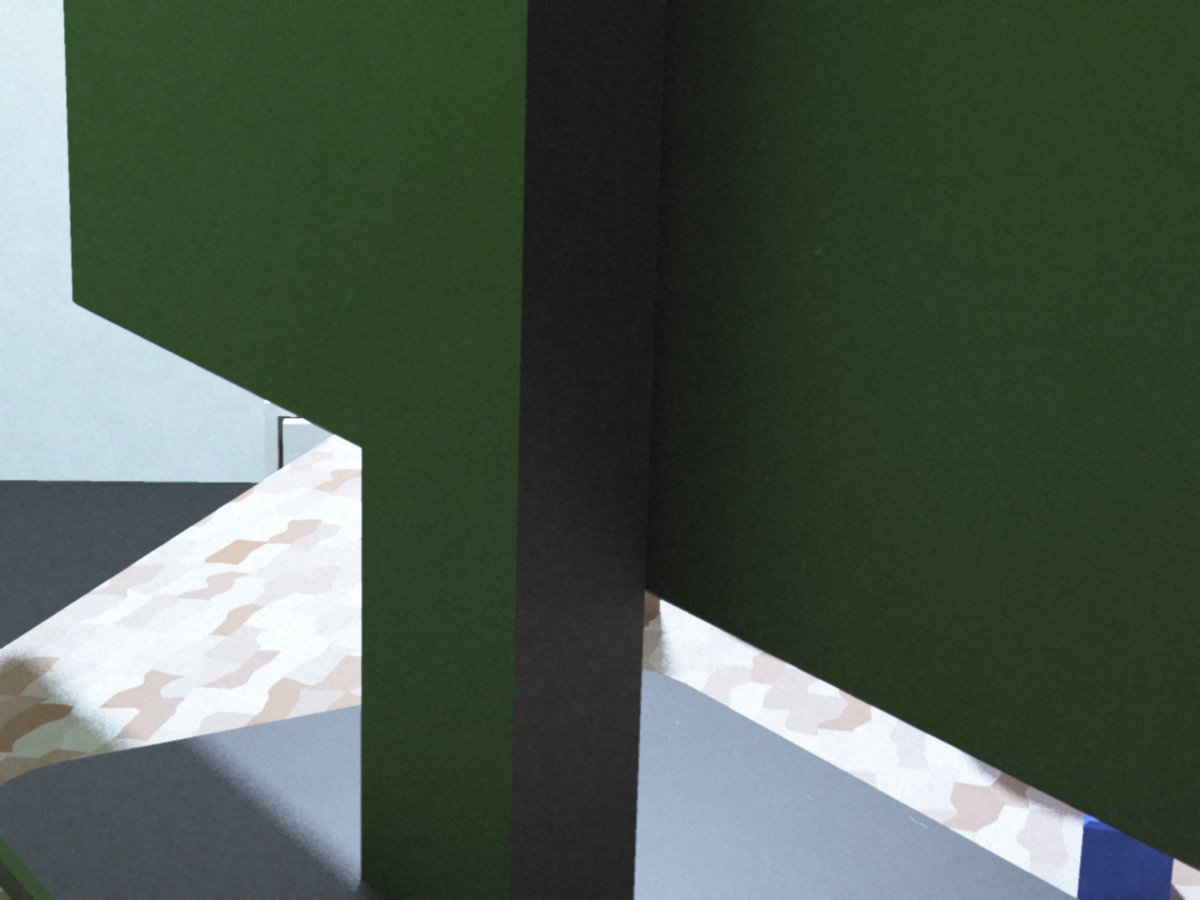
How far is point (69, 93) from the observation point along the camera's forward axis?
1.921 ft

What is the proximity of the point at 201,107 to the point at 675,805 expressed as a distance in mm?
192

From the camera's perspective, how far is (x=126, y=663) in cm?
55.8

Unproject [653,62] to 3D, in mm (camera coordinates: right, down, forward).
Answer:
(8, -60, 350)

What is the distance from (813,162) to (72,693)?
283 mm

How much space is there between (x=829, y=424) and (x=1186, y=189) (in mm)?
77

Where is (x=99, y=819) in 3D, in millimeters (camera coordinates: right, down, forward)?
(-99, 73, 444)

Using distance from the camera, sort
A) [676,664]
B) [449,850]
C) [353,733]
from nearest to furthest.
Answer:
1. [449,850]
2. [353,733]
3. [676,664]

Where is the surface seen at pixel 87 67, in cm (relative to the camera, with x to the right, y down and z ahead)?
(-13.1, -9.8, 57.2)

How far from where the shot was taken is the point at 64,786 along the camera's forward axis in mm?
459

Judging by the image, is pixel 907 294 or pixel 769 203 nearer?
pixel 907 294

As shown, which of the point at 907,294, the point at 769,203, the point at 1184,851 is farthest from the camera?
the point at 769,203

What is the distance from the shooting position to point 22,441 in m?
3.630

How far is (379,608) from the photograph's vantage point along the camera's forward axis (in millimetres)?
402

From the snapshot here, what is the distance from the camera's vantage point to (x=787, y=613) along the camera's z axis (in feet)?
1.123

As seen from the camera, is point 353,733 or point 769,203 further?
point 353,733

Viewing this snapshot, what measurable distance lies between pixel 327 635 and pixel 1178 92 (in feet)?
1.178

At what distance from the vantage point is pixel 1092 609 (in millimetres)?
286

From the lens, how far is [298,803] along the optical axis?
45.4cm

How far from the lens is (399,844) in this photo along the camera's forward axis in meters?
0.406

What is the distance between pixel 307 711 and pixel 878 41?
273mm

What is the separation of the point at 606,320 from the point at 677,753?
0.156 metres
